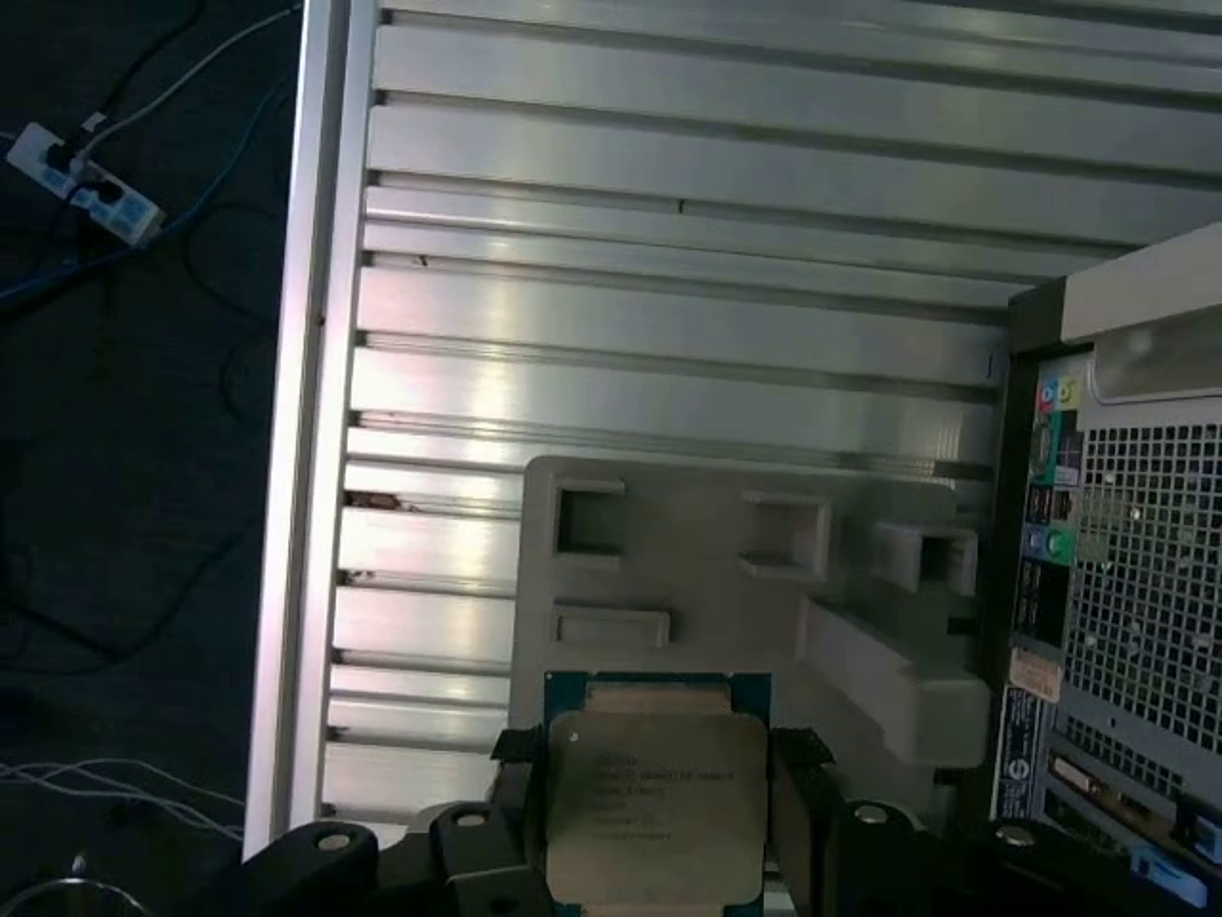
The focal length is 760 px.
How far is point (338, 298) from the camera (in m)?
0.37
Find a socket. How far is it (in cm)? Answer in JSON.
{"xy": [125, 214], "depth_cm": 113.9}
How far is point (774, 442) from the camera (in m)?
0.38
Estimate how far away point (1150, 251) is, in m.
0.28
